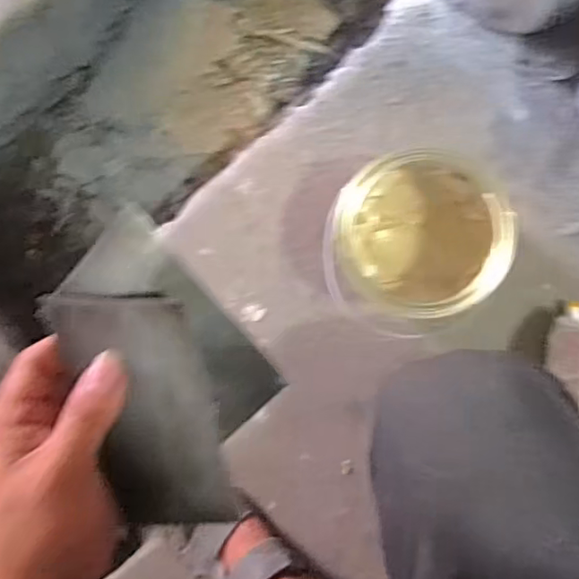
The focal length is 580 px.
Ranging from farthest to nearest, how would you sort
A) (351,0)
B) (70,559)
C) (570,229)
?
(351,0), (570,229), (70,559)

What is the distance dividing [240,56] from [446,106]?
422mm

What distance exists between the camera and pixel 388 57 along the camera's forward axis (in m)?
0.704

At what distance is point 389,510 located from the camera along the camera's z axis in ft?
1.476

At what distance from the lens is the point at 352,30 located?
3.110ft

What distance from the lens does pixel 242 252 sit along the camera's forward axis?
743 mm

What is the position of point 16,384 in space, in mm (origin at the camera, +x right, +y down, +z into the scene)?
(-138, 48, 295)

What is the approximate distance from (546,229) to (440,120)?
0.576ft

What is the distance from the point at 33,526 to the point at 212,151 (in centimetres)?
82.0

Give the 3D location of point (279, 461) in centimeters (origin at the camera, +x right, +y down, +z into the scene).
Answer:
(-1.3, 21.3, 72.6)

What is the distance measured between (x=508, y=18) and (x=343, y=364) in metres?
0.431

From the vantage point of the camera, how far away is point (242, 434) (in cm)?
72.7

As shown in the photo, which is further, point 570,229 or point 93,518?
point 570,229

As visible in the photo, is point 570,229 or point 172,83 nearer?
point 570,229

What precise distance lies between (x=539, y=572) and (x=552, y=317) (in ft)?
1.208

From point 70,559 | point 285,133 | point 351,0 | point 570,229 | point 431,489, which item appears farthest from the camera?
point 351,0

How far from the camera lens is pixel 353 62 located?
2.367 ft

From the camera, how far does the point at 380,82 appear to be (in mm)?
705

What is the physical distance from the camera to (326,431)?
0.721 m

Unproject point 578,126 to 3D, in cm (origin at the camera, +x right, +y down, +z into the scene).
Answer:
(32.8, -18.5, 66.4)

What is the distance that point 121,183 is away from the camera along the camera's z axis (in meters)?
1.018

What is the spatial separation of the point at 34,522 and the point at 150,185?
80.2 centimetres

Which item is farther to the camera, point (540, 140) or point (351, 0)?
point (351, 0)
